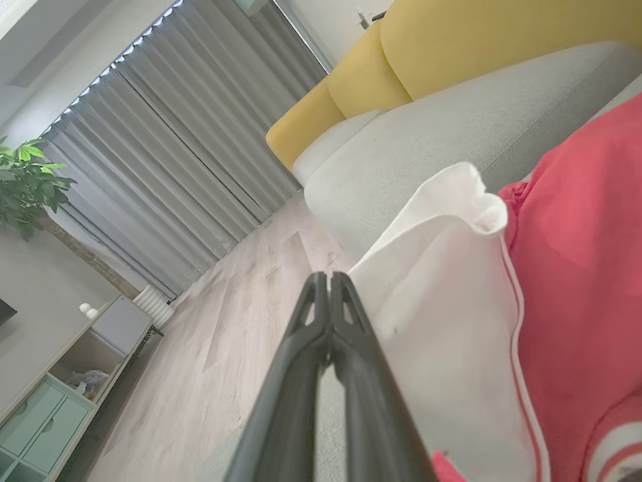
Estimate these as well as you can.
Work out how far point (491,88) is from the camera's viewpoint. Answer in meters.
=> ~0.673 meters.
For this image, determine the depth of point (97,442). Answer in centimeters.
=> ~178.2 centimeters.
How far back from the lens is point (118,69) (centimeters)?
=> ~305.3 centimeters.
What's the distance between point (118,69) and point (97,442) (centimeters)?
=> ~308.1 centimeters.
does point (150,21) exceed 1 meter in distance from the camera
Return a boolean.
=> True
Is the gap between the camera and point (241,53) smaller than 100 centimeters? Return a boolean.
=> False
